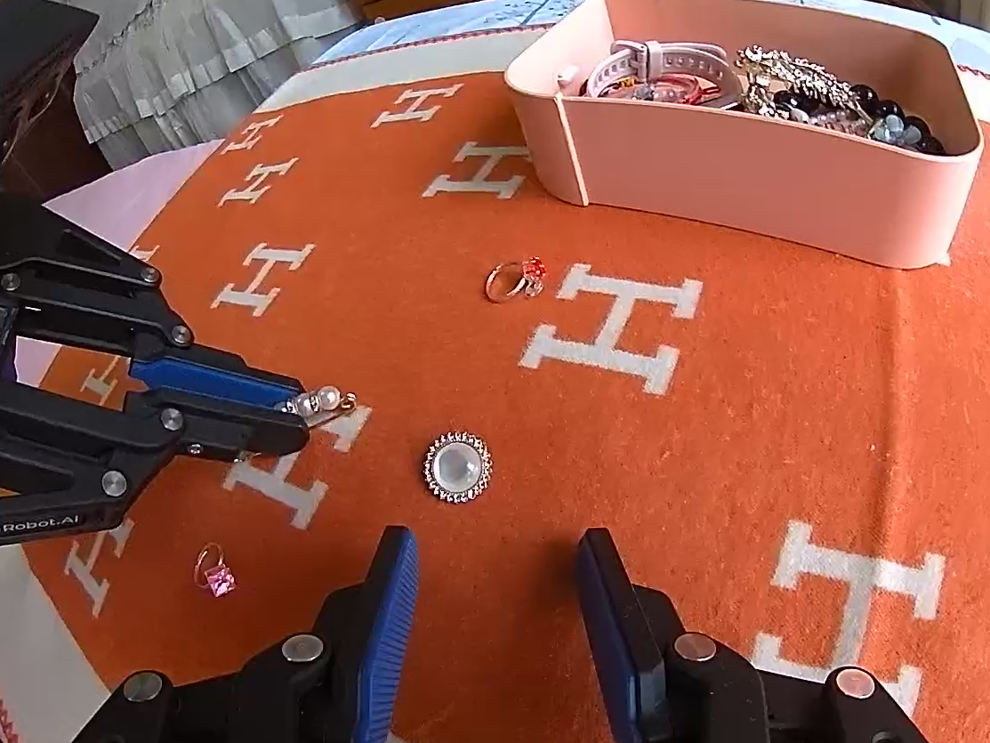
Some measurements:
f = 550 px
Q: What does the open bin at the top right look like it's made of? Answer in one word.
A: Plastic
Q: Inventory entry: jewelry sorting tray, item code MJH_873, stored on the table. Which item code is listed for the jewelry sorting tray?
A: The item code listed is MJH_873.
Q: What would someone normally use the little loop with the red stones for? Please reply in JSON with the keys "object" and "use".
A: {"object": "ring", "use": "worn on a finger as jewelry"}
Q: What's the round pearl brooch at x=458, y=467's width (inches)? Leave out the unit.
A: 0.8
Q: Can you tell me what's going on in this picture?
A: Black robotic grippers with blue pads are working over an orange cloth patterned with pale letter H's, where a few pieces of jewelry lie near an open container of accessories.
